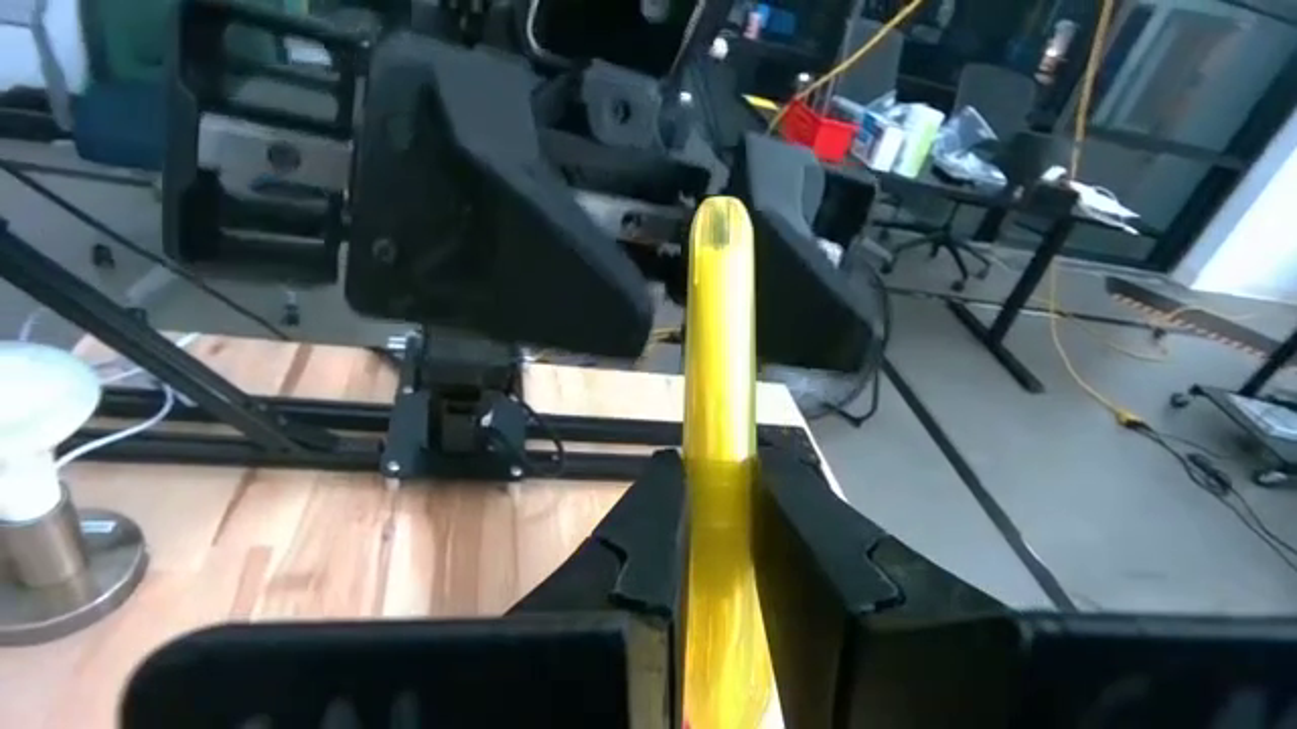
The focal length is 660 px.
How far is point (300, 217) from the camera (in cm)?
14.7
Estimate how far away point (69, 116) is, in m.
1.63
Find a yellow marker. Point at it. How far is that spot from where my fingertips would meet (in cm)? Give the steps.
Where the fingertips would meet: at (724, 477), depth ~ 10.9 cm
Yellow marker: at (726, 655), depth ~ 9.5 cm
Forward = object depth - fingertip depth = 9.5 - 10.9 = -1.4 cm
Right of the fingertips ~ -0.1 cm
Down from the fingertips ~ 2.3 cm
Straight-line distance = sqrt(forward**2 + right**2 + down**2) = sqrt((-1.4)**2 + (-0.1)**2 + 2.3**2) = 2.7 cm
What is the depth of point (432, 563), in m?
0.53
